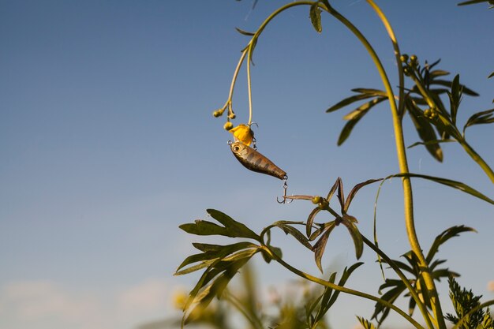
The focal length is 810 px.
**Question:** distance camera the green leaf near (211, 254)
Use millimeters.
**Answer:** 549 millimeters or so.

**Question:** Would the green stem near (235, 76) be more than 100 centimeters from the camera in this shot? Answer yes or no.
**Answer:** No.

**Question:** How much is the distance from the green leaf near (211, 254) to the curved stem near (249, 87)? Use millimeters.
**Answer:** Approximately 153 millimeters.

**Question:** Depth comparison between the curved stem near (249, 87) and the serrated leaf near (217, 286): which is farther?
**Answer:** The more distant is the curved stem.

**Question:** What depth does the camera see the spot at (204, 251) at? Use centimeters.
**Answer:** Maybe 55.0 centimeters.

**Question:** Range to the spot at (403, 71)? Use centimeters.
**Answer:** It's roughly 57.5 centimeters from the lens.

